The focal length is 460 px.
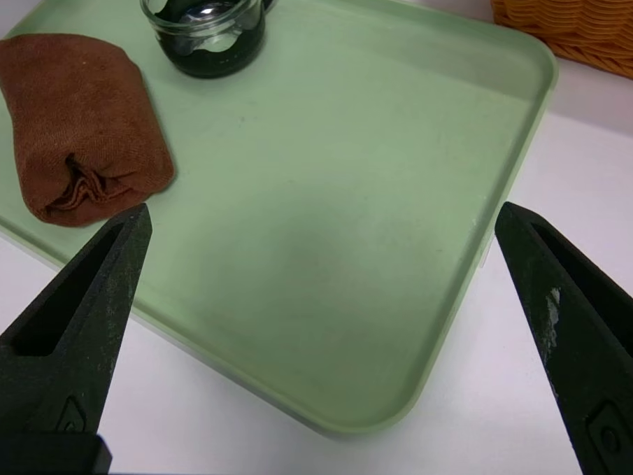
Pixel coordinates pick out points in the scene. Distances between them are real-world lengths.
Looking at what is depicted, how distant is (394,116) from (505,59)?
8.3 cm

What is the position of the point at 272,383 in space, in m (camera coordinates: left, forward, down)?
(0.022, 0.225, 0.072)

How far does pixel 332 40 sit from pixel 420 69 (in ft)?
0.219

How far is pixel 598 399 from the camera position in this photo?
0.080m

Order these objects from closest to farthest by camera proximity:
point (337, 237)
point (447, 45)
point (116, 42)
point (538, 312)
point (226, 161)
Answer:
point (538, 312) < point (337, 237) < point (226, 161) < point (447, 45) < point (116, 42)

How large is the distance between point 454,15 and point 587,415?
294 mm

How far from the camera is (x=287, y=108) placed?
29.9 centimetres

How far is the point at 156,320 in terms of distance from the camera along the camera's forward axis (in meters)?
0.237

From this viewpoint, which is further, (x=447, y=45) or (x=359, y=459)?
(x=447, y=45)

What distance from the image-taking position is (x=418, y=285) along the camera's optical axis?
0.242m

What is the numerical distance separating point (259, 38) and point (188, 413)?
0.241 m

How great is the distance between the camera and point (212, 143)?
29.0 centimetres

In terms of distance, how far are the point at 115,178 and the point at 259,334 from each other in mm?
123

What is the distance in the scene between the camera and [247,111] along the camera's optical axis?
0.300 m

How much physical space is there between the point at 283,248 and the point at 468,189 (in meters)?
0.110

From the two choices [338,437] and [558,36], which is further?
[558,36]

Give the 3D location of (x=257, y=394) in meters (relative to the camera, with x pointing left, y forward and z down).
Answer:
(0.030, 0.223, 0.078)

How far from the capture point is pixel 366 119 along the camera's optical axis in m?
0.290

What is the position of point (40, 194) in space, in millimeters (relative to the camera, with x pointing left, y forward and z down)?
(147, 230, -23)

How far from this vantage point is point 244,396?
224mm

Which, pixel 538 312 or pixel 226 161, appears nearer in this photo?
pixel 538 312

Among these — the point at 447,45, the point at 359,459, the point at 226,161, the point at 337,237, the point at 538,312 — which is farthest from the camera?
the point at 447,45

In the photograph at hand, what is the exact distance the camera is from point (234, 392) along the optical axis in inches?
8.85
